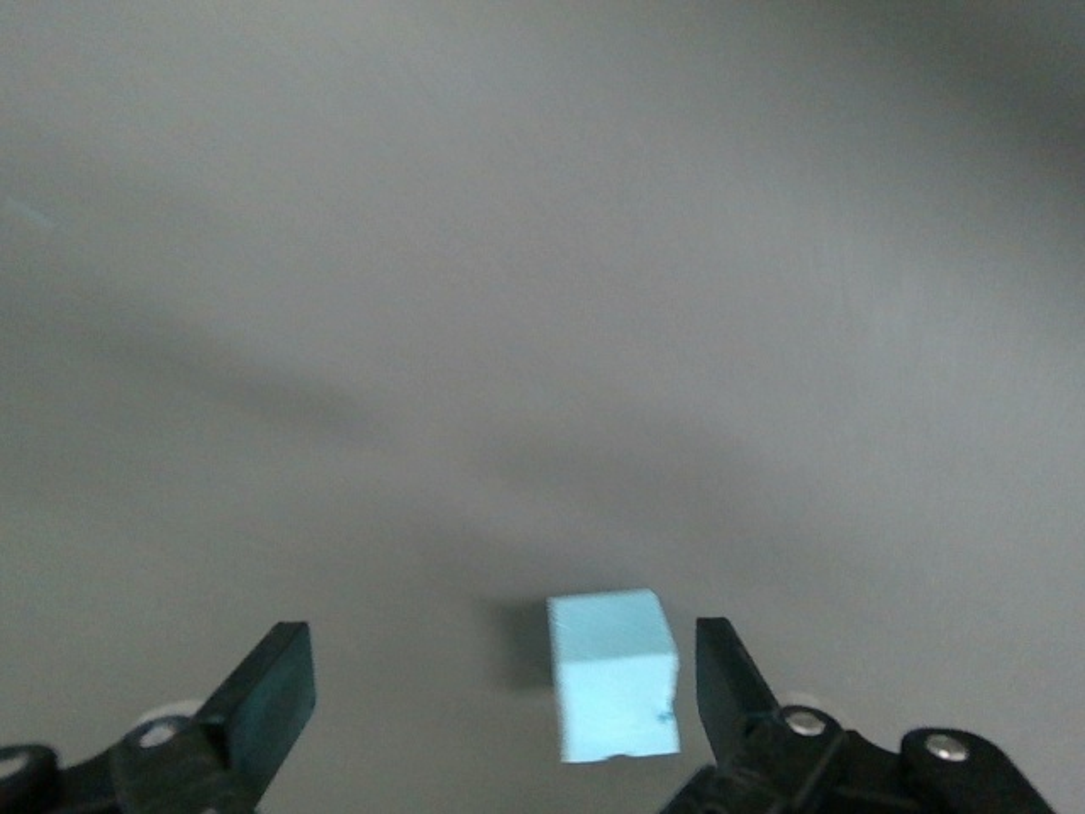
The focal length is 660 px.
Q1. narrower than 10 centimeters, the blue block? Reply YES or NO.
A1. YES

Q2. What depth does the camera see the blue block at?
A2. 32.5 centimeters

